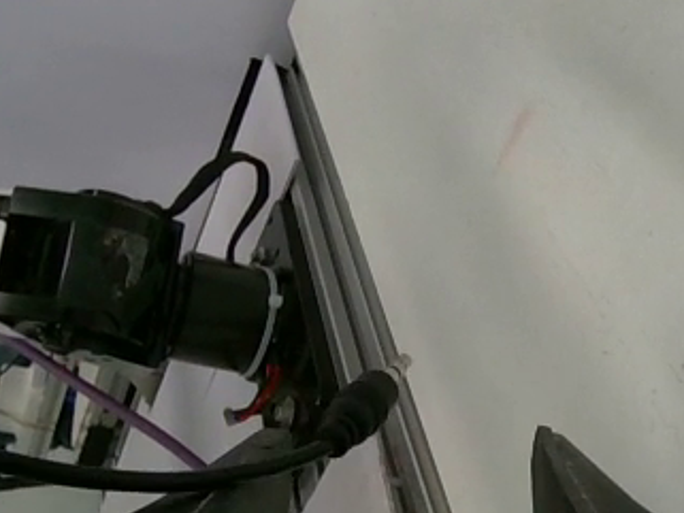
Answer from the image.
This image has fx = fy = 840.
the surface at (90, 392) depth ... 45 centimeters.
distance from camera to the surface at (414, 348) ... 34 centimeters.
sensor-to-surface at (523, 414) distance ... 25 centimeters.
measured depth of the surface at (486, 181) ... 32 centimeters.
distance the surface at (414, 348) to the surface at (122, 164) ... 50 centimeters.
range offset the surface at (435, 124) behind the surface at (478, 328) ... 8 centimeters.
